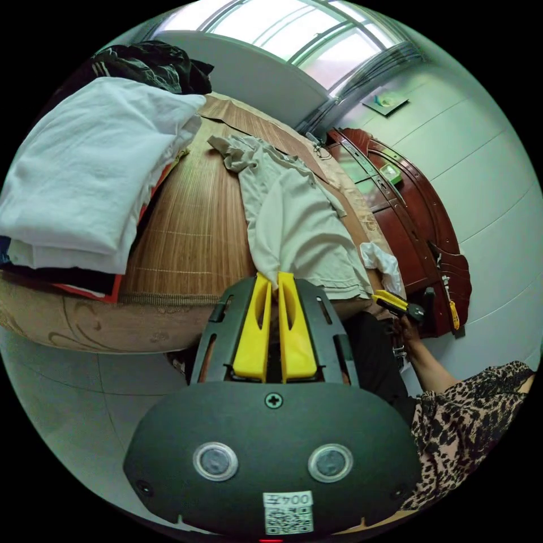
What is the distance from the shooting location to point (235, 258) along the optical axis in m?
0.26

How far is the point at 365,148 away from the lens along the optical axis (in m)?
1.20

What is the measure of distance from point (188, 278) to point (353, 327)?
1.739ft

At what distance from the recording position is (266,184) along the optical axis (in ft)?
1.34

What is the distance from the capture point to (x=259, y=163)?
0.46m

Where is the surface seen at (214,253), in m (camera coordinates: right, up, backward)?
(-0.092, 0.036, -0.238)

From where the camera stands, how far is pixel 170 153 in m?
0.15

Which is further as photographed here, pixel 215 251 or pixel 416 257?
pixel 416 257

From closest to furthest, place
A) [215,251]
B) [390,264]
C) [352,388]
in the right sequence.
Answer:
[352,388]
[215,251]
[390,264]

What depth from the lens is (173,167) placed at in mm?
257

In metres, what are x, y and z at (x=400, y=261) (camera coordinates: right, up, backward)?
(0.841, 0.101, -0.848)

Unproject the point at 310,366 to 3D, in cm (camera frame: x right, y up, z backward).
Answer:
(1.7, -4.0, -6.3)

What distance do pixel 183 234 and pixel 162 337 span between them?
15.9cm

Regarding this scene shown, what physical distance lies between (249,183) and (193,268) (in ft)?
0.93

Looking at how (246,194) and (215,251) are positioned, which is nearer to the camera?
(215,251)

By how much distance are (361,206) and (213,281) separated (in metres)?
1.18

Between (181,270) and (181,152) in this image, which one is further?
(181,152)

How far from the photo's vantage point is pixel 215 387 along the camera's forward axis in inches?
1.92

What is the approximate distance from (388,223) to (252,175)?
3.416 ft

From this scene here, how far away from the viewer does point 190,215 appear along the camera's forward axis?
24.1 centimetres

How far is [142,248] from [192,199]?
13.4cm

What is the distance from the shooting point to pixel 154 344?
183 mm

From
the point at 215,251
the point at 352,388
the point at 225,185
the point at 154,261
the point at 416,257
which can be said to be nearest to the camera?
the point at 352,388
